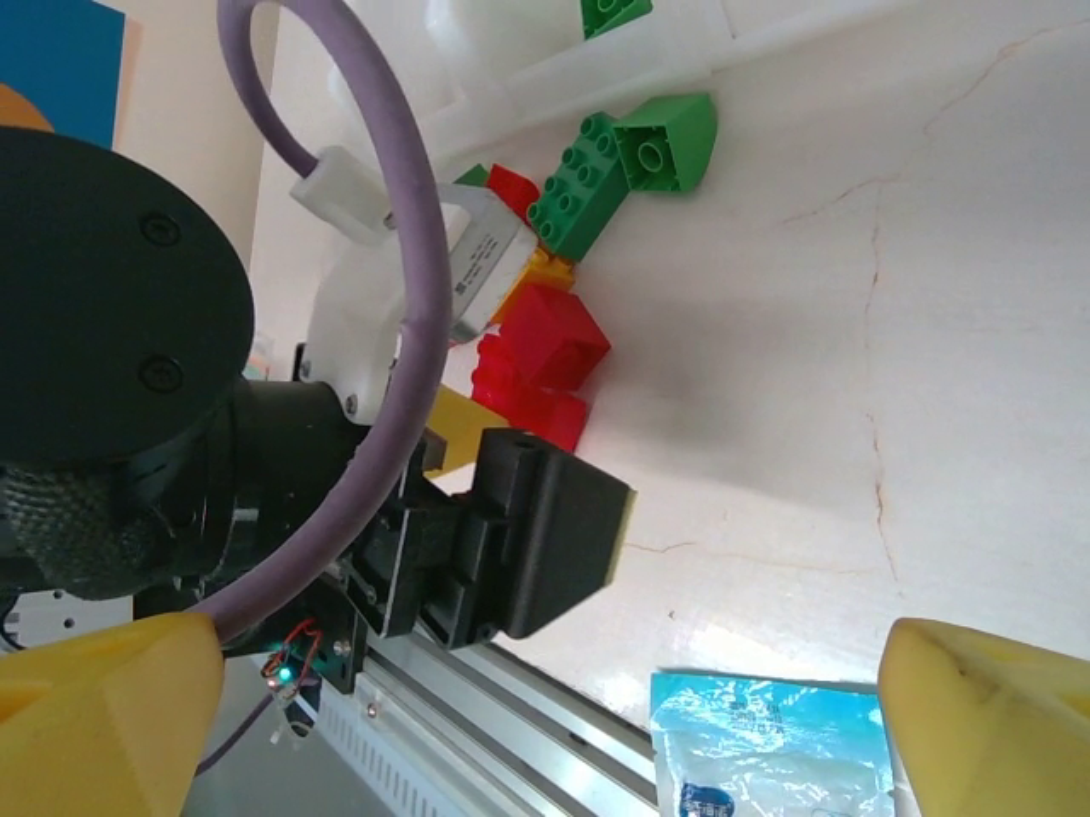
> Hey, can you tell me if the red lego at (554, 341) is narrower than 10 centimetres? Answer yes or no.
yes
> Is the 6.5 centimetres finger gap too small to fit the green brick at (585, 191)? Answer yes or no.
no
> Is the green brick at (585, 191) located up or down from the red lego at (554, 341), as seen in the picture?
up
